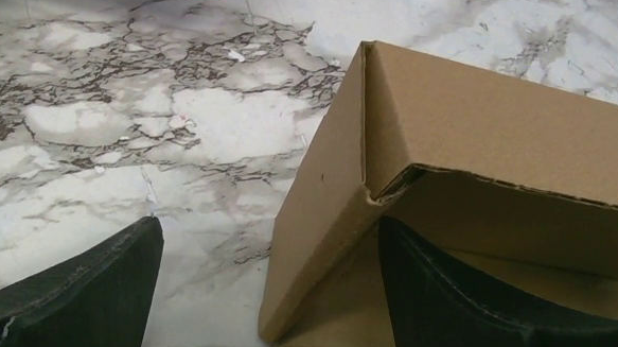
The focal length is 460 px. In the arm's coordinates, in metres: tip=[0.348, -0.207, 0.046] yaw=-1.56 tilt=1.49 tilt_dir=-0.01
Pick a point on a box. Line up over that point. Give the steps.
Box: at (559, 185)
Spot straight below the gripper: (246, 266)
Offset right in the picture ≈ 0.049 m
Offset up in the picture ≈ -0.017 m, after correcting for the viewing angle (in raw pixels, the point is above the landing spot)
Picture right, in the arm's axes = (cos(yaw), sin(yaw)) = (cos(-1.56), sin(-1.56)) = (0.011, -1.000)
Picture up, in the arm's axes = (-sin(yaw), cos(yaw)) = (1.000, 0.011)
Move = offset right * picture right + offset up * picture up = 0.049 * (0.011, -1.000) + (-0.017) * (1.000, 0.011) = (-0.016, -0.049) m
Target = tip + move = (0.348, -0.207) + (-0.016, -0.049) = (0.332, -0.256) m
Length of the move = sqrt((-0.016)^2 + (-0.049)^2) = 0.052 m
Lined up before the move (within 0.02 m)? 0.052 >= 0.02, so no
